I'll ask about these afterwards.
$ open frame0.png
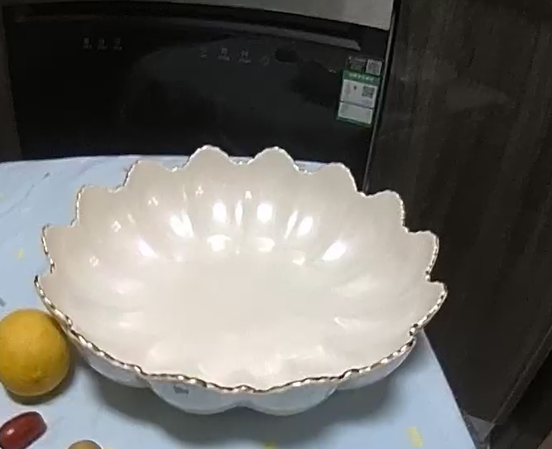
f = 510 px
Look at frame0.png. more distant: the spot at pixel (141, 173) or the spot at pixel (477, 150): The spot at pixel (477, 150)
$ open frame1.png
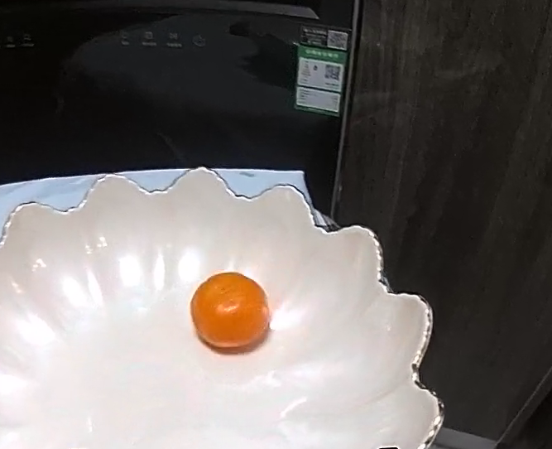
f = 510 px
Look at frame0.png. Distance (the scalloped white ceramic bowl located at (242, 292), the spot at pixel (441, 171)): 34.3 cm
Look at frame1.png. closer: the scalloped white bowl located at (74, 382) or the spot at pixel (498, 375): The scalloped white bowl located at (74, 382)
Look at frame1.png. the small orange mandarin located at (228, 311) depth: 28.4 cm
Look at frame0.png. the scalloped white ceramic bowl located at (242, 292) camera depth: 39.6 cm
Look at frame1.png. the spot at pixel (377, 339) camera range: 26.1 cm
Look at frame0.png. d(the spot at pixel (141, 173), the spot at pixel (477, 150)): 39.2 cm
